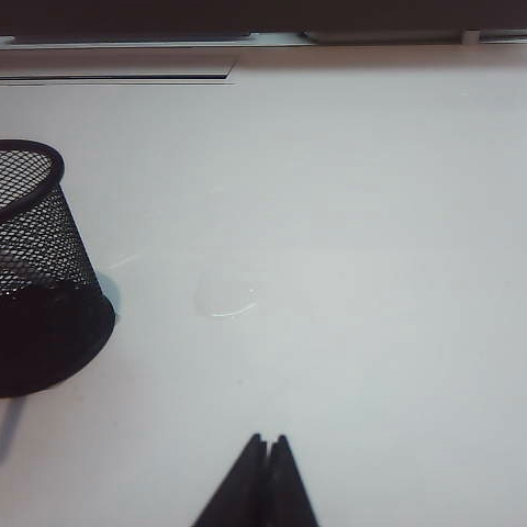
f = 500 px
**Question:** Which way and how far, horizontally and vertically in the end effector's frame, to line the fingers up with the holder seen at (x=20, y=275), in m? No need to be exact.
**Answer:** 0.13 meters left / 0.04 meters down

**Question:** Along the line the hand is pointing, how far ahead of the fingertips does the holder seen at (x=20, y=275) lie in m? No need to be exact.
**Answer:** 0.13 meters

